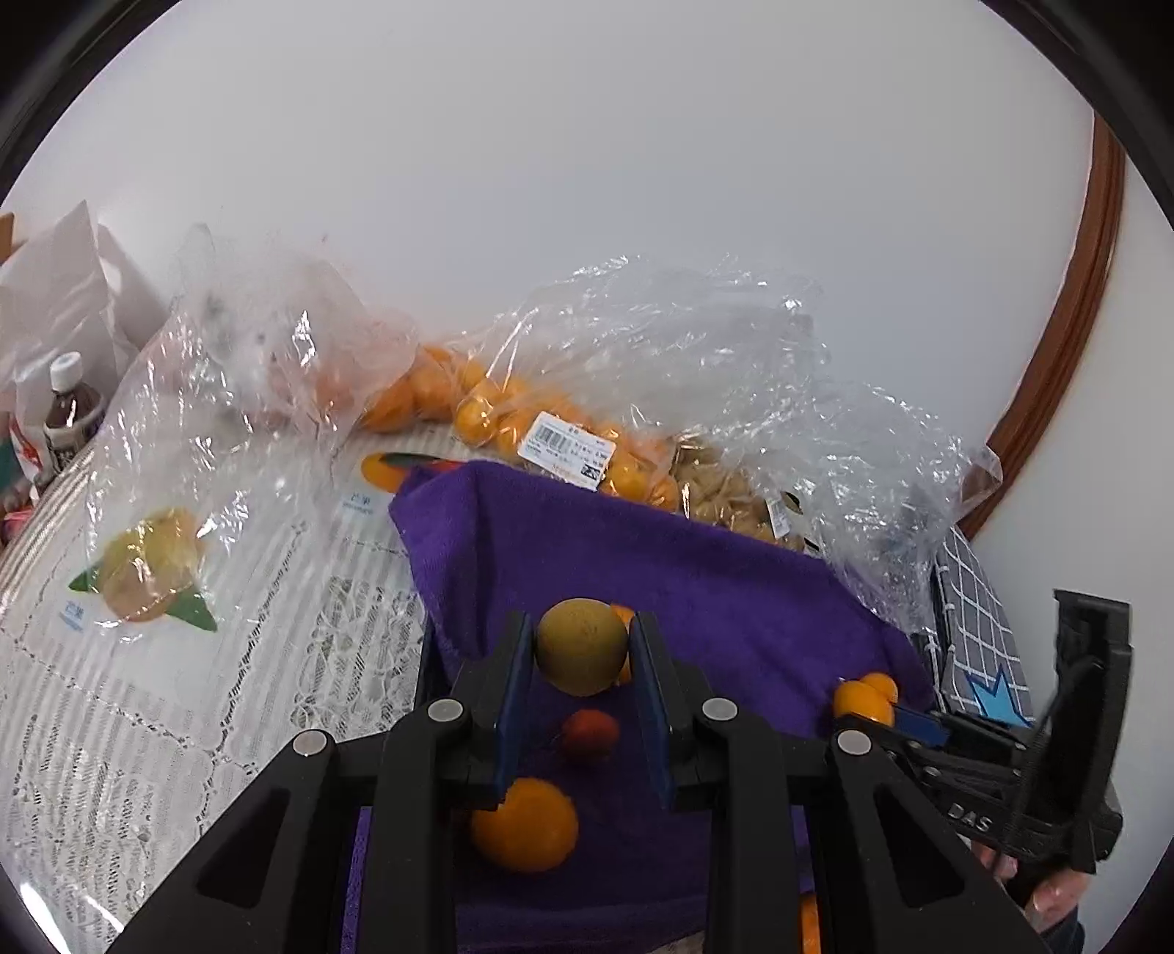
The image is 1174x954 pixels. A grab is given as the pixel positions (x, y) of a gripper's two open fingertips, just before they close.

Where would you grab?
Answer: [[541, 709], [619, 780]]

